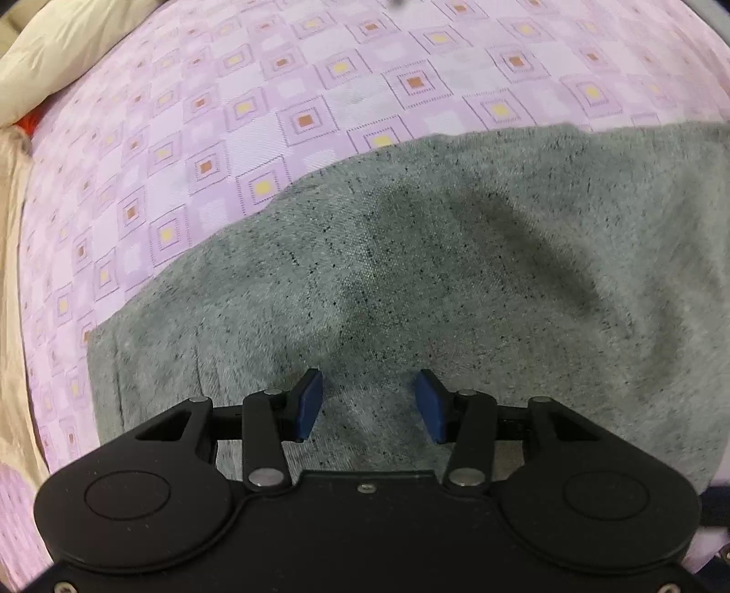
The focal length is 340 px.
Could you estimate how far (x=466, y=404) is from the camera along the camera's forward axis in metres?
0.10

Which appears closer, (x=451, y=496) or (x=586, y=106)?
(x=451, y=496)

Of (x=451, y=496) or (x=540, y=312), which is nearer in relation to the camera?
(x=451, y=496)

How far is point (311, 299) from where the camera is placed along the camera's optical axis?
0.17 meters

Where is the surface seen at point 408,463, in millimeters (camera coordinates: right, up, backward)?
(18, -73, -141)

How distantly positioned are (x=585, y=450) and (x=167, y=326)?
215 mm

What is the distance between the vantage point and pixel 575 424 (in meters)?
0.08

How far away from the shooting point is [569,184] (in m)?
0.16

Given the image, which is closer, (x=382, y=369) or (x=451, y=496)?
(x=451, y=496)

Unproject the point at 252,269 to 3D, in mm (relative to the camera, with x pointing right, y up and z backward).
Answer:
(-64, 18, -181)

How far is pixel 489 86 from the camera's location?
0.19 m

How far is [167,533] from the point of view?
0.04 metres

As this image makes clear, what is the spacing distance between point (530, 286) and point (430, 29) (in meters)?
0.22

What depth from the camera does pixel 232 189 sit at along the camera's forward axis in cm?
20.8

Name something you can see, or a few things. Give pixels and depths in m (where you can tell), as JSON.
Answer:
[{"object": "cream quilt", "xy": [55, 59]}, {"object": "purple patterned bedsheet", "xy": [319, 68], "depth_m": 0.216}]

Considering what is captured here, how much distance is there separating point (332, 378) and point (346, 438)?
0.096 feet

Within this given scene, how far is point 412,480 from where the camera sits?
6.2cm

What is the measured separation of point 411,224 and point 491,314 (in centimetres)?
6.0
